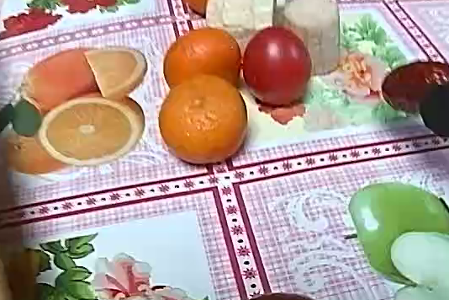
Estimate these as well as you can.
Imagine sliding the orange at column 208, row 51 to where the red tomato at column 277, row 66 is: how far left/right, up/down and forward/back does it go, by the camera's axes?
Right: 2.8 cm, down: 0.6 cm, forward: 0.3 cm
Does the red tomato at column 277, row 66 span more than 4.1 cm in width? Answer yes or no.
No
